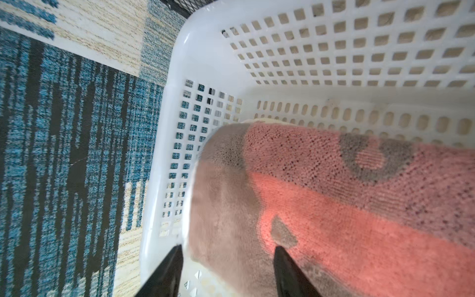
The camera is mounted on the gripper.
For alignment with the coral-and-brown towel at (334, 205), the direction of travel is right.
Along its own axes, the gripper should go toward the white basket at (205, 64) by 2.1 centimetres to the left and 7.8 centimetres up.
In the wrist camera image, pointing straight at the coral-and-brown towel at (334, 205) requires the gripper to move up.
